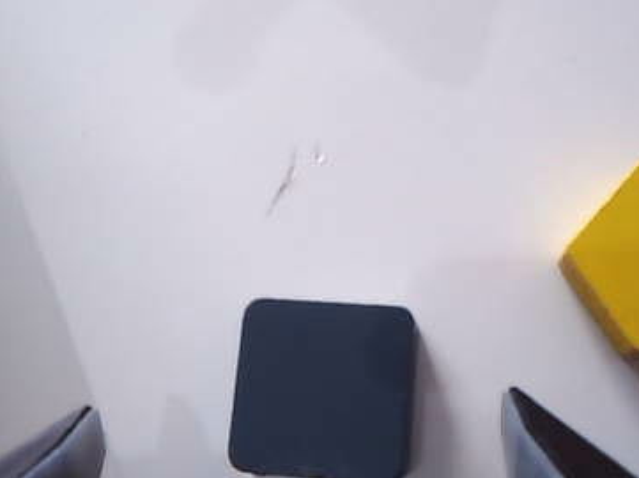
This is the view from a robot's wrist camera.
Compute the depth of the spot at pixel <22, 45> in camera coordinates. (Unit: cm) approximately 20.0 cm
How far off is the spot at pixel <87, 147> from whoever took this picture in cm? approximately 19.0 cm
What is the depth value of the spot at pixel <312, 282> in cm? approximately 17.4 cm
Find the distance between the spot at pixel <484, 316> and the camera. (Unit: cm) approximately 16.7 cm
